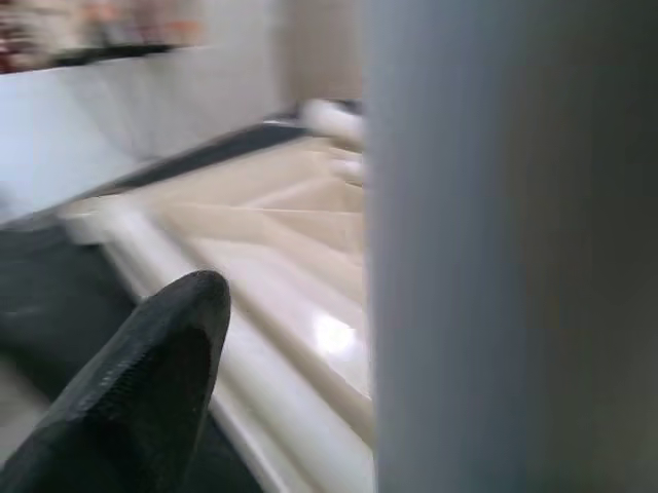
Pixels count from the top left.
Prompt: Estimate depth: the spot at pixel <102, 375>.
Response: I'd say 6.0 centimeters.

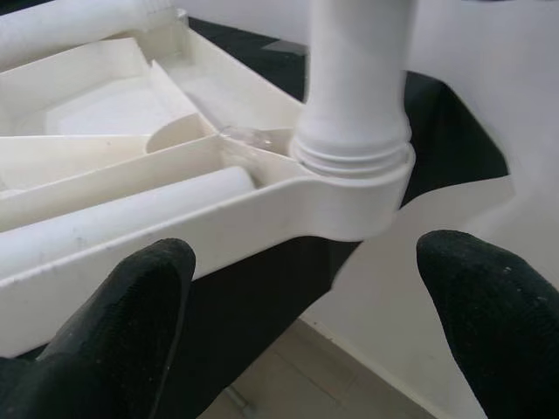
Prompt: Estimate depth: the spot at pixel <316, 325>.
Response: I'd say 82.6 centimeters.

